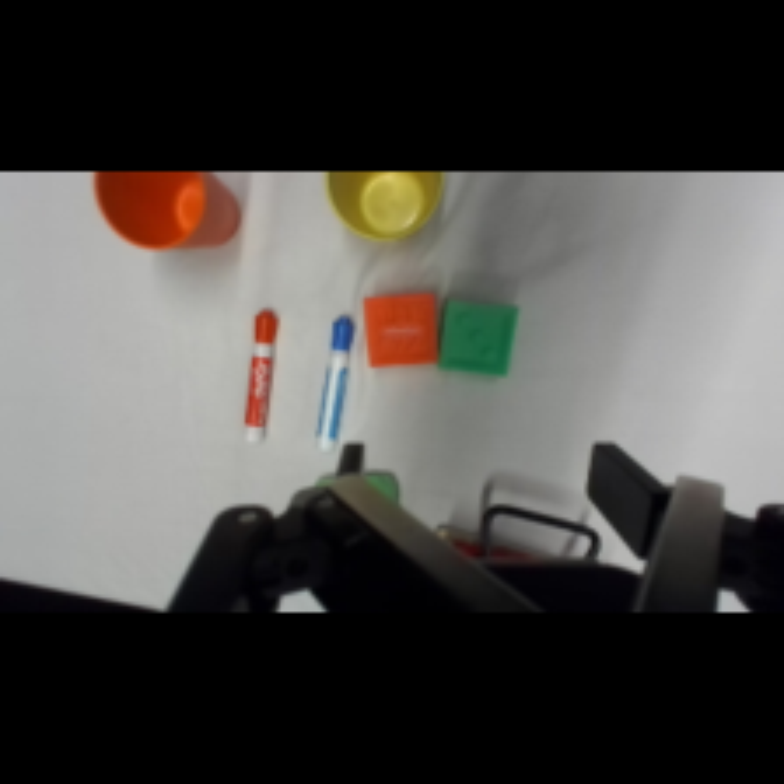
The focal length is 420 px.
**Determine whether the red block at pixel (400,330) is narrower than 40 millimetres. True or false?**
false

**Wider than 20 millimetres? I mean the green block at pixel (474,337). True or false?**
true

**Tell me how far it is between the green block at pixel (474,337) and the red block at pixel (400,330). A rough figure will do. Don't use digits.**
fifty-nine millimetres

